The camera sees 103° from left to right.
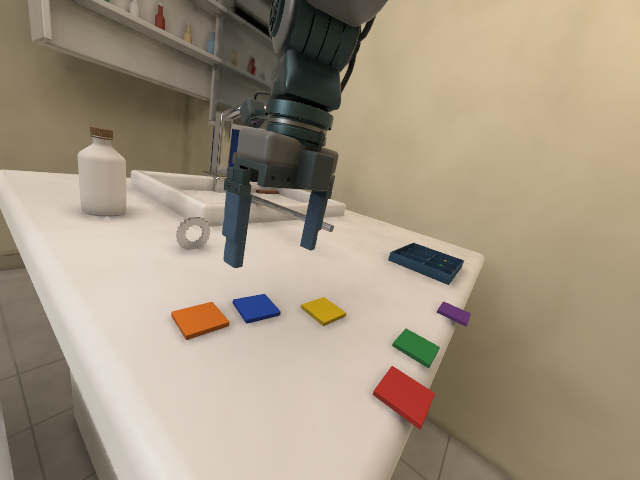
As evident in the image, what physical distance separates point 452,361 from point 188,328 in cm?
125.9

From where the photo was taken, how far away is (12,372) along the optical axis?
1063mm

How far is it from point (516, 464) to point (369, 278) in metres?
1.265

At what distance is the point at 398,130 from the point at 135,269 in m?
1.178

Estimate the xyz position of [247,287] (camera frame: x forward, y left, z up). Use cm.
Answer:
(35.9, 10.2, -6.7)

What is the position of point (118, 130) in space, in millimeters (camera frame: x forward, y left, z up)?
(1888, 1488, 809)

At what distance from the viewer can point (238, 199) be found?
0.230 metres

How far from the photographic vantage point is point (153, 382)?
0.649 ft

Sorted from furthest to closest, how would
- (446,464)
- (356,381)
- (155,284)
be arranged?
(446,464), (155,284), (356,381)

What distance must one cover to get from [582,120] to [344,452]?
3.928ft

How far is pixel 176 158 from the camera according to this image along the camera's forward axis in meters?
2.264

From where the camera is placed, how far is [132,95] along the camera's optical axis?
188.3 cm

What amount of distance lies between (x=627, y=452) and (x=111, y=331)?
4.992 feet

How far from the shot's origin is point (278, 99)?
234mm

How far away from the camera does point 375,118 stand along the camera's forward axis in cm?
124.4

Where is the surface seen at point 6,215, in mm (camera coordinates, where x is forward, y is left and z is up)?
(494, 606, 47)

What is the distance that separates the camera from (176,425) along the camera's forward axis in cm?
17.3

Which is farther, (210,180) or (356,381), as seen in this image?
(210,180)

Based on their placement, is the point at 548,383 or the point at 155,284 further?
the point at 548,383

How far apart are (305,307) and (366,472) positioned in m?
0.181

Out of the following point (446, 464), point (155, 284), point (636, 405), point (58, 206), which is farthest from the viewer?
point (446, 464)

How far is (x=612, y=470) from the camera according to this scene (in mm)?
891

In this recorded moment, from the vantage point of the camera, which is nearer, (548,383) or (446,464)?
(548,383)
